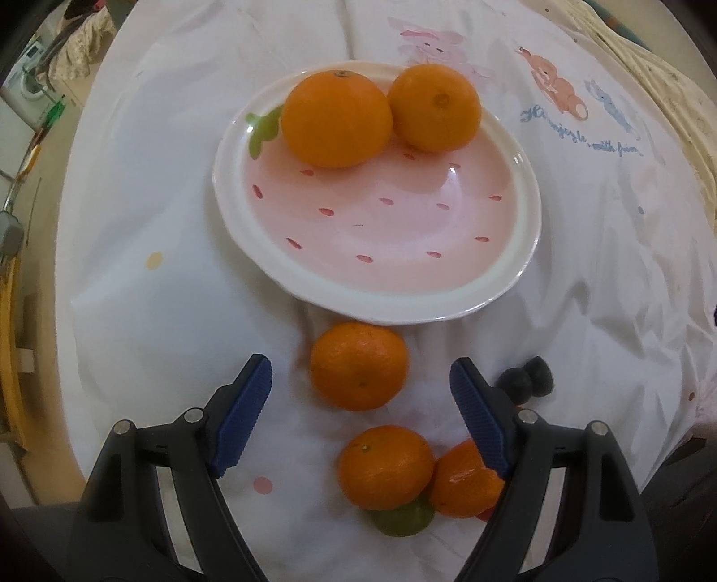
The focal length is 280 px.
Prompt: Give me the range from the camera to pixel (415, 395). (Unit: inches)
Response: 5.1 in

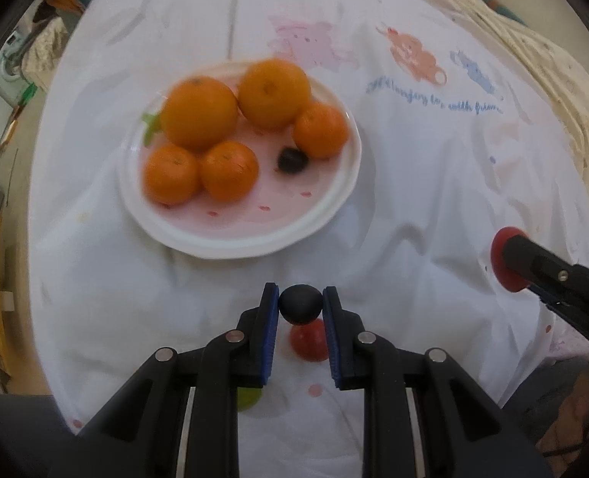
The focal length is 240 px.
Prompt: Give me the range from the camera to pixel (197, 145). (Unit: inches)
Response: 6.2 in

